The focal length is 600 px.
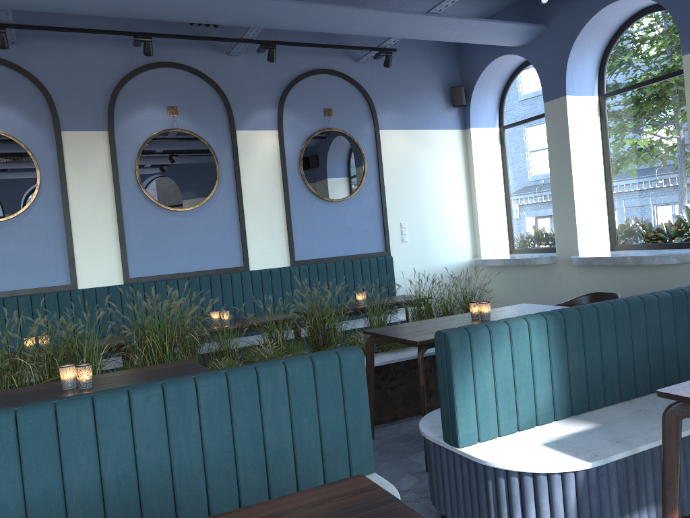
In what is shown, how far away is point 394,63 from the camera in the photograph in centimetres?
737

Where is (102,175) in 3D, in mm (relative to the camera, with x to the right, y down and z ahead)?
(-2400, -829, 5903)

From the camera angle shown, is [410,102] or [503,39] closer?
[503,39]

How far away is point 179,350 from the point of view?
14.1ft

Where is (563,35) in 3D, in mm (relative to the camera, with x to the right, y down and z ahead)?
(2276, -2325, 6220)

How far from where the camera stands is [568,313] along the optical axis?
9.26ft

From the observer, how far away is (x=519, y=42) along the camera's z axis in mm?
6588

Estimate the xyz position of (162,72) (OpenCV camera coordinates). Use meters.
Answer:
(-1.89, -1.92, 6.16)

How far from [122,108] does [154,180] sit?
0.77 meters

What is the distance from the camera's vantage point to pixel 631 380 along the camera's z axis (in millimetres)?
2988

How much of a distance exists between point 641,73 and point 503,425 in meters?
4.83

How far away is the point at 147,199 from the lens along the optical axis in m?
6.08

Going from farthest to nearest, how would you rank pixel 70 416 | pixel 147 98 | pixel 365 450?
pixel 147 98
pixel 365 450
pixel 70 416

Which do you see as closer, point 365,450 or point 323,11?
point 365,450

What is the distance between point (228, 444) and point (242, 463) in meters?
0.09

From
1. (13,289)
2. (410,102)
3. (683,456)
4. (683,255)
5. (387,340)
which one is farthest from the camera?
(410,102)

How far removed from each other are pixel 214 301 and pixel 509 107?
5.14m

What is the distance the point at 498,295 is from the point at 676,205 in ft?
7.75

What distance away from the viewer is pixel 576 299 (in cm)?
477

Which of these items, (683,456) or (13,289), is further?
(13,289)

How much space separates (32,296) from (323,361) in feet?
14.2

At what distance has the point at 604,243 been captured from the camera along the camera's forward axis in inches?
255

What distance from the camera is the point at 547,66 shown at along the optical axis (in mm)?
6458
